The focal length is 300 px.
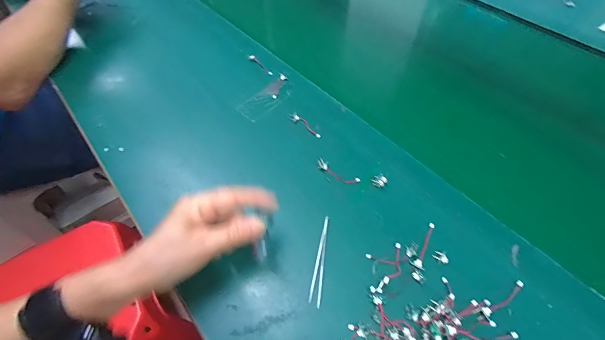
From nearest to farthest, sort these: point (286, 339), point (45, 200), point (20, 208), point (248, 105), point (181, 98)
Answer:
point (286, 339) < point (248, 105) < point (181, 98) < point (45, 200) < point (20, 208)

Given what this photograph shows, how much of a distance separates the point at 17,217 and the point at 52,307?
1802mm

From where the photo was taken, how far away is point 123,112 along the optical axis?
711mm

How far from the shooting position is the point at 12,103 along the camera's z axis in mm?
523

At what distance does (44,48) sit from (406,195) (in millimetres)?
647

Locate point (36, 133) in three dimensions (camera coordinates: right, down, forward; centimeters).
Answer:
(-59.3, -8.1, 66.0)

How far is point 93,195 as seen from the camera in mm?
1320

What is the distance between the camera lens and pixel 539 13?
75.9 centimetres

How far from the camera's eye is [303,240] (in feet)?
1.20

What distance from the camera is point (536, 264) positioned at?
1.117 feet

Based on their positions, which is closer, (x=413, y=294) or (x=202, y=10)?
(x=413, y=294)

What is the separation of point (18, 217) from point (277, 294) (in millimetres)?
1881

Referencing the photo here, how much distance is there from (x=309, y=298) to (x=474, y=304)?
6.68 inches

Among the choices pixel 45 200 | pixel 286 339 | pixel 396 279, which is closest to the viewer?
pixel 286 339

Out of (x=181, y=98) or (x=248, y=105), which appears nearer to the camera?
(x=248, y=105)

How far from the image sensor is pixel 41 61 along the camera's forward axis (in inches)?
20.40

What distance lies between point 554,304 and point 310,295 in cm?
26.2

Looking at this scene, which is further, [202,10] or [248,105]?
[202,10]

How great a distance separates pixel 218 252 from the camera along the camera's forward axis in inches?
11.06

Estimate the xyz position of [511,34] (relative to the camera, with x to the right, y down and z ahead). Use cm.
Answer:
(57.3, -37.3, 81.3)

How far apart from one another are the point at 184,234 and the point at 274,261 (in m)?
0.12

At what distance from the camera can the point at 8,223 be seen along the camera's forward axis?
59.93 inches

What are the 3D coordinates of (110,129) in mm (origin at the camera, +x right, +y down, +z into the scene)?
(-462, -98, 714)
